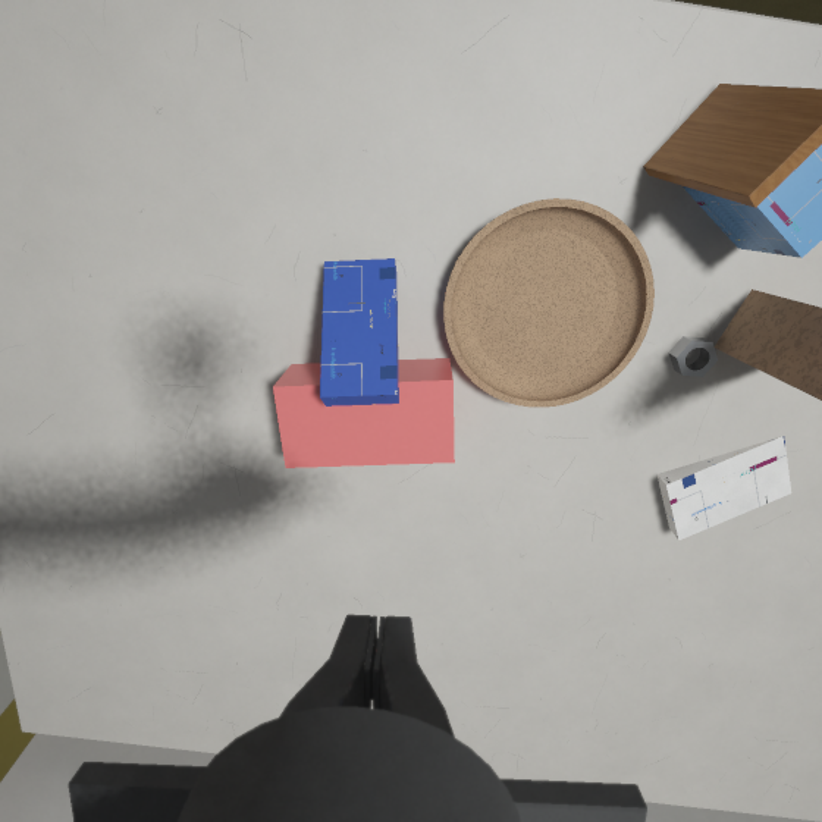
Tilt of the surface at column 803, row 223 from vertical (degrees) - 90 degrees
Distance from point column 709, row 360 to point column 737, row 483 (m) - 0.11 meters
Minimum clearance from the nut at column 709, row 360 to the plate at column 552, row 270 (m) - 0.03 meters
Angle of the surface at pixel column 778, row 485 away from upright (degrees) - 80 degrees
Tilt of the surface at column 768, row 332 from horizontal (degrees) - 90 degrees
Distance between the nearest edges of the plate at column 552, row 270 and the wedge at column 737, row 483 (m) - 0.10 meters
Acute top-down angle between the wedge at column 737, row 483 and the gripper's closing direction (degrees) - 22 degrees
